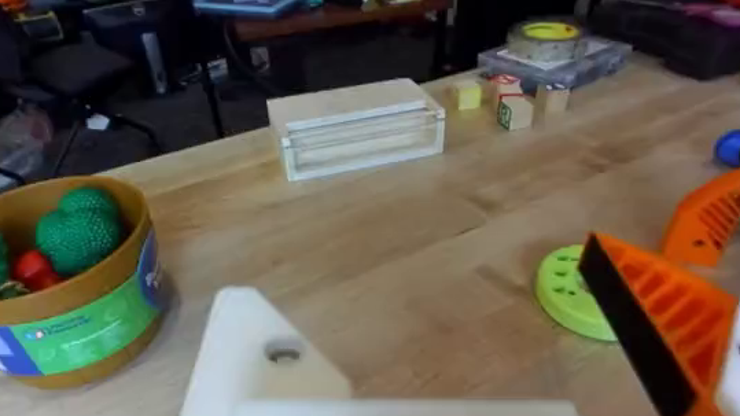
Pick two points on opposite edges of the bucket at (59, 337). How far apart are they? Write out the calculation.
True size ≈ 15.3 cm
Edge pixels: (19, 189), (68, 386)
Size in the image = √((68 - 19)² + (386 - 189)²) = 203 px
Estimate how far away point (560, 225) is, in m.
0.466
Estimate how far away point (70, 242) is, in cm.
34.2
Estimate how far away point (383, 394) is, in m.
0.333
